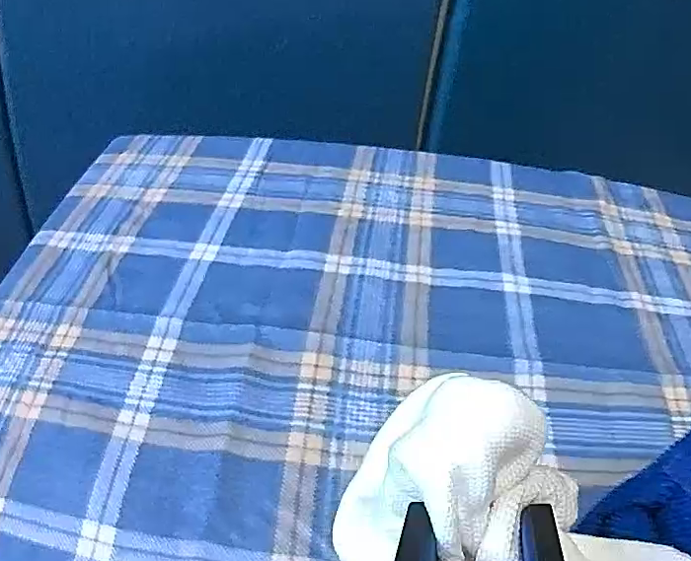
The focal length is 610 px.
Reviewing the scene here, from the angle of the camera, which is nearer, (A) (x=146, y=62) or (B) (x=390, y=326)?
(B) (x=390, y=326)

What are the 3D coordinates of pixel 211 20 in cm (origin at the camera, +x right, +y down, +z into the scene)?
(-11.5, -20.8, 45.1)

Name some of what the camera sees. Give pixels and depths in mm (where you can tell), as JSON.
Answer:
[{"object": "plaid tablecloth", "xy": [263, 362], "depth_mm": 239}, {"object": "crumpled white foam net", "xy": [470, 480]}]

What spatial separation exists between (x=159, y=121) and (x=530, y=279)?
35.2 cm

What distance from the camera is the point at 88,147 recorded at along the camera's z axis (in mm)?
488

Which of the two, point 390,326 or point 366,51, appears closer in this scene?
point 390,326

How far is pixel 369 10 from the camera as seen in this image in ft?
1.560

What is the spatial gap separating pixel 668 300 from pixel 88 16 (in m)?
0.454

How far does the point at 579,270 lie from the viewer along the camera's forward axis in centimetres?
29.6

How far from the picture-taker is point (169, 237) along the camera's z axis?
303 millimetres

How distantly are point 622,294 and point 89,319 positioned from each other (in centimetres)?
25.4

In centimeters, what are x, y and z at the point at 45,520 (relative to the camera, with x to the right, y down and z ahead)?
(-10.7, 7.6, 18.1)

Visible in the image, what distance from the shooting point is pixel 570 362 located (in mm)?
243

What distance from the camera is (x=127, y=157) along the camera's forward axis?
37.1 cm

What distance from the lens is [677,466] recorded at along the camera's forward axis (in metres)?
0.153

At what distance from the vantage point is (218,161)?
1.200 feet

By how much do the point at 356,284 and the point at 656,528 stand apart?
0.170m

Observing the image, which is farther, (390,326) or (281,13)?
(281,13)
